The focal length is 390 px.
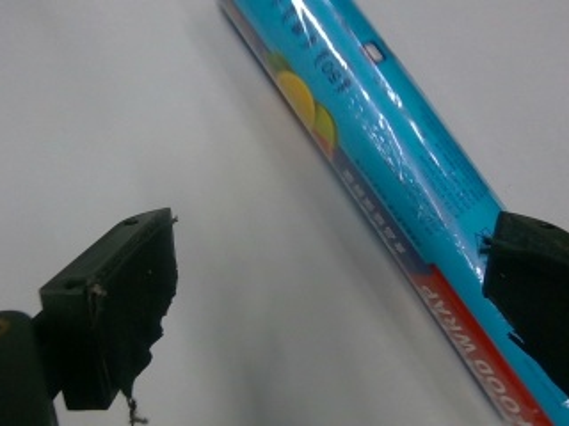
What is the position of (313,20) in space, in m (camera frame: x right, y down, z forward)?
(0.014, -0.091, 0.181)

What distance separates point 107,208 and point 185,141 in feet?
0.175

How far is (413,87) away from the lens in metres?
0.182

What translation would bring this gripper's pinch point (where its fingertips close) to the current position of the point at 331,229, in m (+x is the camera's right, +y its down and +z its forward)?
(0.016, 0.003, 0.105)

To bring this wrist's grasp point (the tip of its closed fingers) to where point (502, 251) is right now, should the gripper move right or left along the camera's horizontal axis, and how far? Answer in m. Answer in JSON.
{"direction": "right", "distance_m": 0.039}

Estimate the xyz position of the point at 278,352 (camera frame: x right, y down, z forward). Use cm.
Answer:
(-0.3, 7.0, 19.3)

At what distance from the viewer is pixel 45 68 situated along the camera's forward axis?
0.667ft

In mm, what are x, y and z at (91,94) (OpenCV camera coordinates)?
(-102, -63, 205)

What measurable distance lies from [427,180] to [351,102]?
50 mm

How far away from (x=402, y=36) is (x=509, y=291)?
23.3cm

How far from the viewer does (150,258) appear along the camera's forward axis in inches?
3.19

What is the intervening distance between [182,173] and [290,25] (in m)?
0.092

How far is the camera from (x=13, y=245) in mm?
179

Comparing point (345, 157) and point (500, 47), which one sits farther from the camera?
point (500, 47)

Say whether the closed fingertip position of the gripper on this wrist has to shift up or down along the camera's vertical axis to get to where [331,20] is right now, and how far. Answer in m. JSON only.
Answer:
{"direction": "up", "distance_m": 0.097}

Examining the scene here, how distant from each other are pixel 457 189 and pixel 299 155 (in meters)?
0.090

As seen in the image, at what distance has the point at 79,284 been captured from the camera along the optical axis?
6.4cm

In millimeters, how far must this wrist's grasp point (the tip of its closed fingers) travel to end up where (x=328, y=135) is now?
92

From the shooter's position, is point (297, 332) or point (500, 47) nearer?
point (297, 332)

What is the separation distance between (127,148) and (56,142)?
34 millimetres

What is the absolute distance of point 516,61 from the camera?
28.8 centimetres

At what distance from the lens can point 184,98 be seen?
217 mm

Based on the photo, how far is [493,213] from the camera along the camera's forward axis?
0.172 m

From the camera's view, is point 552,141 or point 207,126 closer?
point 207,126

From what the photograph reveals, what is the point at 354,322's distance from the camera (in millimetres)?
207
